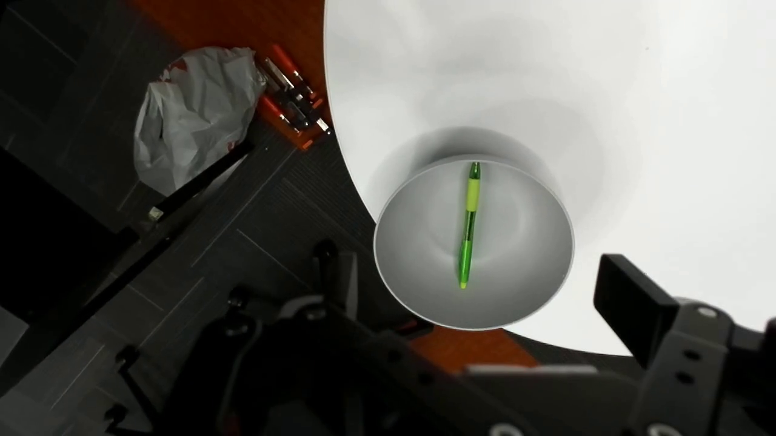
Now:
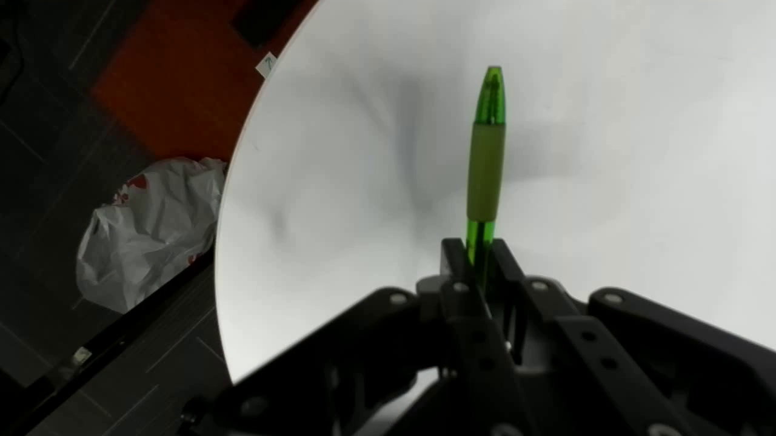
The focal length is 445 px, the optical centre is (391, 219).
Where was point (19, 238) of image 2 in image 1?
[60, 143]
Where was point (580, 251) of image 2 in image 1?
out of view
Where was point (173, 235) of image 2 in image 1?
[217, 116]
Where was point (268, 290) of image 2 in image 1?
[371, 37]
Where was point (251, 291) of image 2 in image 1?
[358, 38]
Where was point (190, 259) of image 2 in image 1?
[229, 146]
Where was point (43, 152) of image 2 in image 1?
[74, 53]
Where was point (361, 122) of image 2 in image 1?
out of view
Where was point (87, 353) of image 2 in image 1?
[160, 212]
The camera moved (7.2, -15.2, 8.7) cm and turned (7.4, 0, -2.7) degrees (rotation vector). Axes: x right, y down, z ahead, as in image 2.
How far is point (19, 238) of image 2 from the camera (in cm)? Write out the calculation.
Same point in image 1: (60, 143)
Lens distortion: small
With the camera's turn undone = (60, 143) rotated by (-7.4, 0, 2.7) degrees = (68, 186)
Shift in y = 186 - 238 = -52 px
Pixels from centre = 186 - 219 = -33 px
Depth = (focal length × move down - pixels from centre × move ahead) / shift = (445 × (-15.2) - (-33) × 8.7) / (-52) = (-6764 - (-287.1)) / (-52) = -6476.9 / (-52) = 124.6 cm
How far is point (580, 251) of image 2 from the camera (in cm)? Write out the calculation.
Same point in image 1: out of view, so can't triangulate
Depth by eye ≈ 26.9 cm
